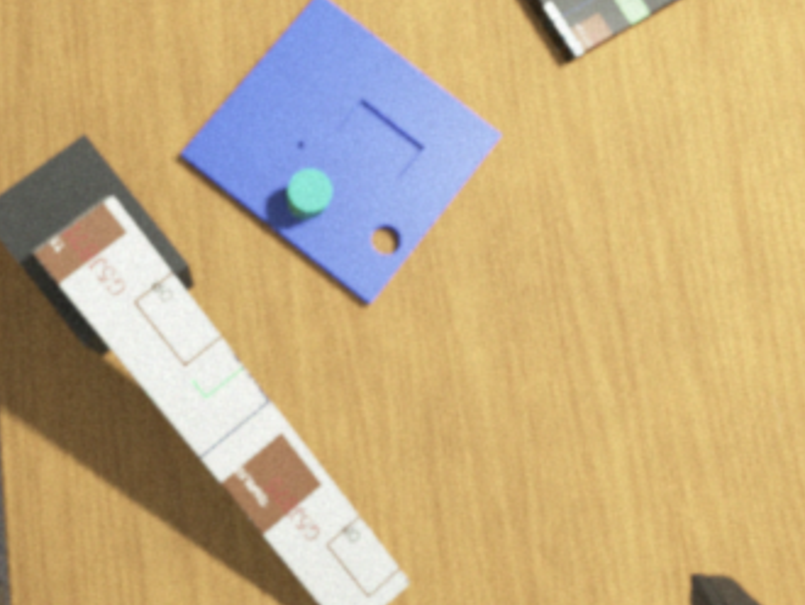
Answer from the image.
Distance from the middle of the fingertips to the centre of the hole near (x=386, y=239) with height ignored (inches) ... 5
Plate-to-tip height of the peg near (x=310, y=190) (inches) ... 1
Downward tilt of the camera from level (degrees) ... 78
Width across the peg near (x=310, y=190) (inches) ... 1
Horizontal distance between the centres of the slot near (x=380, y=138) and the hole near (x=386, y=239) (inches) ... 2
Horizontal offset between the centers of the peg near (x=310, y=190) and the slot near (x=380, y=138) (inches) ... 2
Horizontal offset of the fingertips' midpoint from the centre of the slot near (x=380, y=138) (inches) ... 8
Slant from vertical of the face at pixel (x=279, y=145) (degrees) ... 90
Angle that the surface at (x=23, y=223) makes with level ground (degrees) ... 0
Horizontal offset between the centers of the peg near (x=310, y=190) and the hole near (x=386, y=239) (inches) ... 2
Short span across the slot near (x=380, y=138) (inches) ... 1
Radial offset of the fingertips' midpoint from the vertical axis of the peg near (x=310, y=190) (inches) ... 6
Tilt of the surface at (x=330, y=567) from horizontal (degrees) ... 22
